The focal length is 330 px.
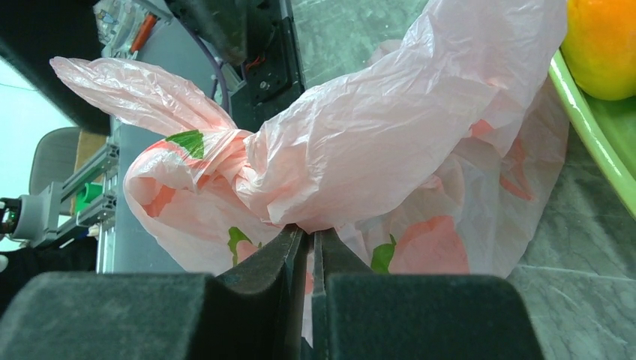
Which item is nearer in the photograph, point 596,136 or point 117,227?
point 596,136

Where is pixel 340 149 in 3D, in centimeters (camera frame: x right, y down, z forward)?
(0.5, -0.9, 10.3)

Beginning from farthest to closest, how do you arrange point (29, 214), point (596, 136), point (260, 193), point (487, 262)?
point (29, 214)
point (487, 262)
point (596, 136)
point (260, 193)

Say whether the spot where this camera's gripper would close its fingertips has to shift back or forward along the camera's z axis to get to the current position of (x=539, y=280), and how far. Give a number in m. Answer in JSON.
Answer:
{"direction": "forward", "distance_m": 0.082}

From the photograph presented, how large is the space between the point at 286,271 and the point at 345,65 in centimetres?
33.9

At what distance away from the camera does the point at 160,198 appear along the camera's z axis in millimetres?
122

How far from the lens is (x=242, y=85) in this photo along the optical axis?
48.6 centimetres

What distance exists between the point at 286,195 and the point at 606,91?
226mm

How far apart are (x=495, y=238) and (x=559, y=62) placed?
12.8 centimetres

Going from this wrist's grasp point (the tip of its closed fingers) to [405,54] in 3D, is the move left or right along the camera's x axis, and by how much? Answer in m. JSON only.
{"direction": "right", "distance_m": 0.033}

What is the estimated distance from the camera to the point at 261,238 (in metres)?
0.140

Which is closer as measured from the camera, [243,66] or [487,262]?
[487,262]

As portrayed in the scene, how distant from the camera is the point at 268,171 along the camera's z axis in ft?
0.342

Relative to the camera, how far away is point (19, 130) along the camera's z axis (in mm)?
2060

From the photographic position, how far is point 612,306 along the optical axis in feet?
0.679

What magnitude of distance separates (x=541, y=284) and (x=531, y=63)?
18.3 centimetres

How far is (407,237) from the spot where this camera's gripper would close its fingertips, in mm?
72

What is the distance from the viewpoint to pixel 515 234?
0.795 feet

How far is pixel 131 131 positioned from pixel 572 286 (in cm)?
77.1

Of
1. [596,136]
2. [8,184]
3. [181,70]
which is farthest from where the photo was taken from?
[8,184]

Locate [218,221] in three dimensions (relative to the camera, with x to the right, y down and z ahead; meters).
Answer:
(-0.043, 0.018, 0.134)

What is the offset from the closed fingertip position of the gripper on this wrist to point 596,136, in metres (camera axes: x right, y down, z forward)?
(0.146, -0.041, 0.017)

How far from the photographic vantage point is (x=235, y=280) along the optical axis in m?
0.072

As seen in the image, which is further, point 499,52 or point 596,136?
point 596,136

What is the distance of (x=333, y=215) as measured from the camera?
0.377 feet

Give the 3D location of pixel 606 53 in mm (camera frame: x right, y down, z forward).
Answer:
(170, -75, 194)

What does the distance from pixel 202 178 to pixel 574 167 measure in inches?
9.99
